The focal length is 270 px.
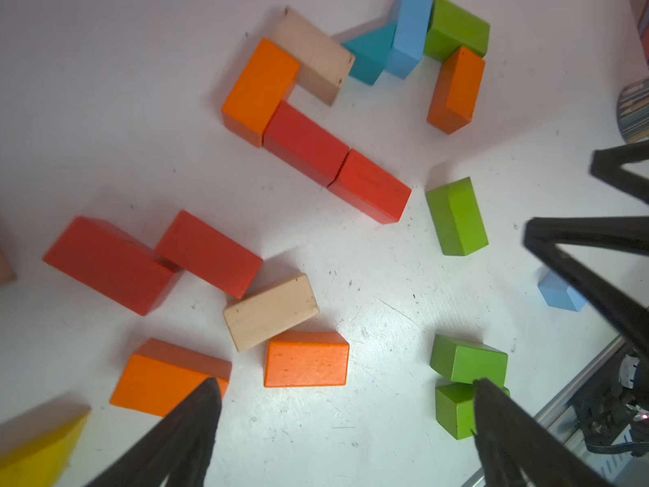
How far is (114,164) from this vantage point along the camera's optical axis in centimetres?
19.4

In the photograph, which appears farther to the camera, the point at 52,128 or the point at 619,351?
the point at 619,351

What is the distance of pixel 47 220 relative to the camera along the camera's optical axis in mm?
185

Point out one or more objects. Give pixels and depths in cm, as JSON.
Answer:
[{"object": "yellow wedge", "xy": [24, 455], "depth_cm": 15.9}]

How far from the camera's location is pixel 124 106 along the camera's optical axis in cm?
19.5

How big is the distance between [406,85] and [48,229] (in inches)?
11.45

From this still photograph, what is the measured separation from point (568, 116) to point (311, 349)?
1.248ft

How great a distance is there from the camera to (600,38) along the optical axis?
0.316 meters

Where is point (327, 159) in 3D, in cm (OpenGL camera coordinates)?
(0.4, 5.9, -20.2)

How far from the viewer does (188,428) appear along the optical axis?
8.0cm

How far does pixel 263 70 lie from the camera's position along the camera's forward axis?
0.191m

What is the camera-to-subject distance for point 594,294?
0.120 meters

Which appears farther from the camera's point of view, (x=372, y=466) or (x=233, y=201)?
(x=372, y=466)

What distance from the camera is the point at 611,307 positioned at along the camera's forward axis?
11.5cm

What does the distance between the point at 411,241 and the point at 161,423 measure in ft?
0.708

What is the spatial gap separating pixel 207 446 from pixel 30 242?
0.601 feet

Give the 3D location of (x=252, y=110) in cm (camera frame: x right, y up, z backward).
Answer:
(-4.8, 8.5, -18.8)

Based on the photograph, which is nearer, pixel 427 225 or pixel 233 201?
pixel 233 201
